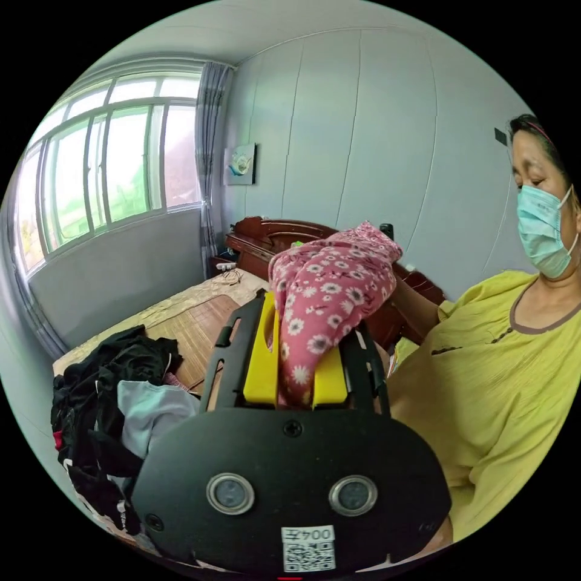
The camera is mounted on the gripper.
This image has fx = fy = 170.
Which one is closer to the lens, point x=372, y=218 or point x=267, y=233, in this image? Answer: The nearer one is point x=372, y=218.
What's the range from the camera to point x=364, y=195? I need it in metres. Answer: Point x=364, y=195 sits about 1.14 meters away.
Estimate how far point x=311, y=189 lies from point x=364, y=195 in the physical scene. I need it in metres. Answer: approx 0.48 meters
how far between point x=263, y=216 and point x=261, y=146
I need it in metres. Answer: Estimated: 0.80 meters.
Please tell me the depth of point x=263, y=216 as seen from the camera. I need it in metres. Answer: Estimated at 1.78 meters.
What's the range from the camera to point x=311, y=189? I need it in metres. Answer: The camera is 1.35 meters from point x=311, y=189.
Is the gap between the camera and point x=261, y=146 smaller than 0.97 meters? Answer yes or no. Answer: no
